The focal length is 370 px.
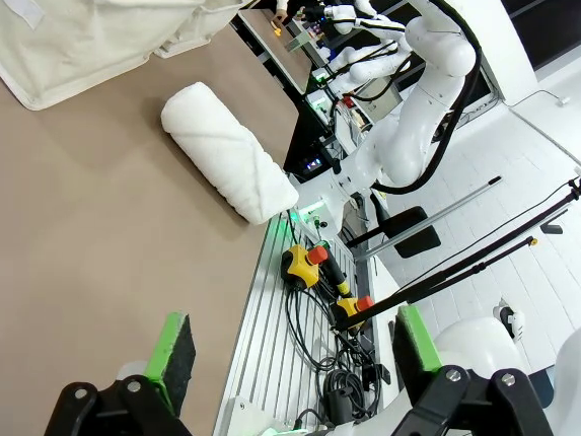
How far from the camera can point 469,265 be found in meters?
0.695

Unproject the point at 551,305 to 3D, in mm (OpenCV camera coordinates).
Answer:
(1523, 514, 1728)

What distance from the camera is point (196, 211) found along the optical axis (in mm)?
440

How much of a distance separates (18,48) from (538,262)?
2.609m

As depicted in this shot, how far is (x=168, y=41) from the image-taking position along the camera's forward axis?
0.545 m

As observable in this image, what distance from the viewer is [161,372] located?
0.324 feet

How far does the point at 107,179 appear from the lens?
1.109 feet

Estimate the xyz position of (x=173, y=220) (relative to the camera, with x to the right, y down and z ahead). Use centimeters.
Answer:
(-13.0, 0.3, 39.8)

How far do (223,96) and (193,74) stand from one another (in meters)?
0.084

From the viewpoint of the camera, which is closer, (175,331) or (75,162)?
(175,331)

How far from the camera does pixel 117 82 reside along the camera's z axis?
422 millimetres

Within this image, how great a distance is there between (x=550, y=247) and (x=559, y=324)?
60.6 centimetres

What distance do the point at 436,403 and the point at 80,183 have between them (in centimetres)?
33.5

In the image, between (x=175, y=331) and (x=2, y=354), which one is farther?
(x=2, y=354)

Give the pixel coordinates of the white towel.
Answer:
(229, 150)

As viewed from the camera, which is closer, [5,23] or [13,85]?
[5,23]

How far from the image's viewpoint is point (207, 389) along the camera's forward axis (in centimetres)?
31.2

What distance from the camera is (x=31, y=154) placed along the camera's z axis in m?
0.268
